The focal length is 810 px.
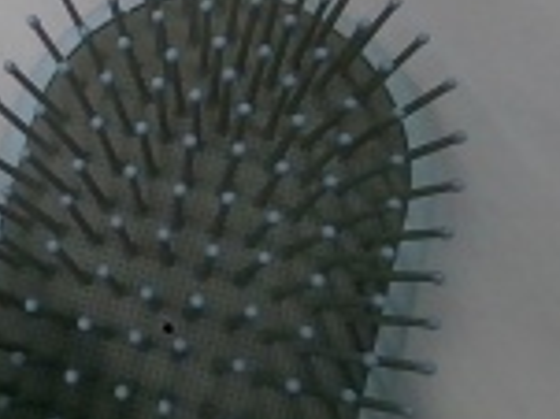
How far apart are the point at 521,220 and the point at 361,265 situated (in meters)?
0.041

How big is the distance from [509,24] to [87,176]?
0.281 ft

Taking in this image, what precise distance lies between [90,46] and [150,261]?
0.121ft

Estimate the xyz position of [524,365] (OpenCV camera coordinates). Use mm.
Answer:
(40, 26, 150)

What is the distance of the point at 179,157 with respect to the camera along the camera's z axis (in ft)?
0.411

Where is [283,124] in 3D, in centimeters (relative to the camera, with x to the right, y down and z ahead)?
(0.0, -1.3, 12.8)

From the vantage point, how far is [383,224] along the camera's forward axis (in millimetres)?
129

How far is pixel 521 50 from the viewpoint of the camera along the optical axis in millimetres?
160

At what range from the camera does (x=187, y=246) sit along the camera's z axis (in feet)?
0.403

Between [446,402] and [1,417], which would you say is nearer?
[1,417]

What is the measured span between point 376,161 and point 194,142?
0.092 ft

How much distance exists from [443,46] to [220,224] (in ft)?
0.203

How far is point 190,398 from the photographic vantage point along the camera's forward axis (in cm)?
11.8

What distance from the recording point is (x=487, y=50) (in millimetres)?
159

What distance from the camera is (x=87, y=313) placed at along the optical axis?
11.9cm

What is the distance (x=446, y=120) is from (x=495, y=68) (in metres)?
0.014

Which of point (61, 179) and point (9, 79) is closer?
point (61, 179)

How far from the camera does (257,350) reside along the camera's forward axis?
0.121 metres

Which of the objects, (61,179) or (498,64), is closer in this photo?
(61,179)

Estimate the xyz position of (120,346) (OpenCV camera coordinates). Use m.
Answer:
(-0.024, 0.020, 0.119)

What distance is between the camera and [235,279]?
0.122 meters
